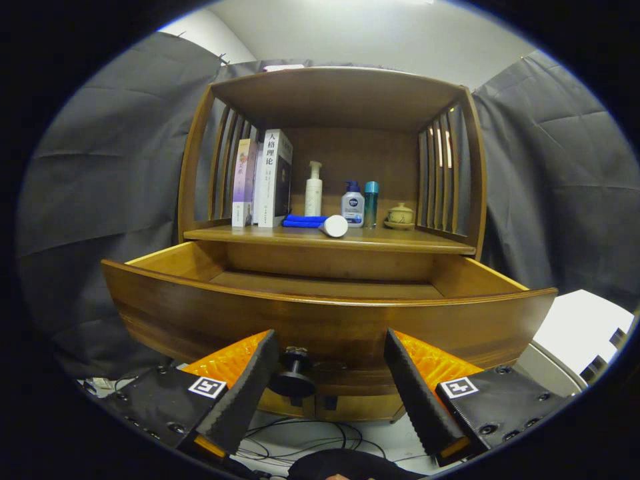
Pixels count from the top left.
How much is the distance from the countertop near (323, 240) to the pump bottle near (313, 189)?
Roughly 0.277 m
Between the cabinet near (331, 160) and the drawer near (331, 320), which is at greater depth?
The cabinet
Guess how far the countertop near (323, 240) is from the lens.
Roughly 0.328 m
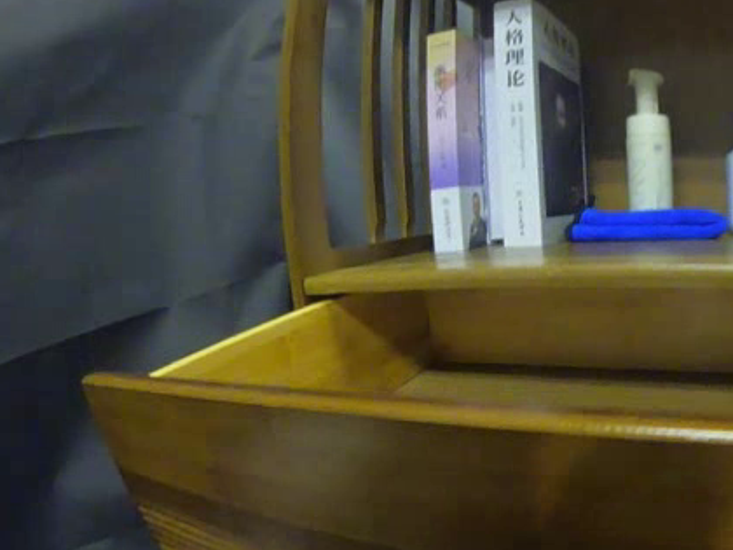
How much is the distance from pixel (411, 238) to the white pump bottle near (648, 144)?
Roughly 0.246 m
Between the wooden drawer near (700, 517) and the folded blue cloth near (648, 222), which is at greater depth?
The folded blue cloth
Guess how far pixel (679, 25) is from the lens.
Roughly 0.545 m
